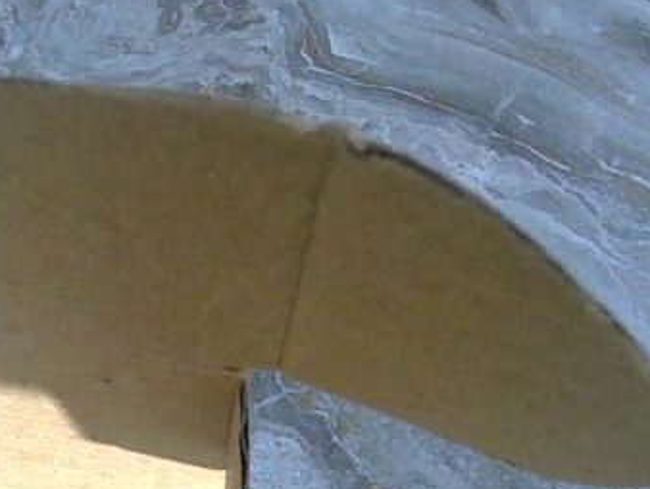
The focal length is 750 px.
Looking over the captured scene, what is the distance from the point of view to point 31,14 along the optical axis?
345mm

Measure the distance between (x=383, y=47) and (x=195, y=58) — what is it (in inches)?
3.45

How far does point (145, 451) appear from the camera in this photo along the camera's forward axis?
11.4 centimetres

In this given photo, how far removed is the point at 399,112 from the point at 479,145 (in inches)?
1.47

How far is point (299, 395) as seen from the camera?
0.263 meters

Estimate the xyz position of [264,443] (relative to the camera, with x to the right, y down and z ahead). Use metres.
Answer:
(-0.021, 0.068, 0.252)

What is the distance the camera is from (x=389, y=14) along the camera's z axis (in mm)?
374

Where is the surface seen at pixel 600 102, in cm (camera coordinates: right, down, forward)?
(12.2, -6.3, 36.0)

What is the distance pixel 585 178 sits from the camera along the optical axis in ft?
1.099

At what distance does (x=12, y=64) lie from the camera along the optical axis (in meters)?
0.328

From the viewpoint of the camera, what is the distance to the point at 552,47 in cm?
37.5

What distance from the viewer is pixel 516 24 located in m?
0.381

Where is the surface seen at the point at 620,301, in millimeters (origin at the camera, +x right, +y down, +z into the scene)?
(112, 22, 304)

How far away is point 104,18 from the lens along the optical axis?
1.147ft
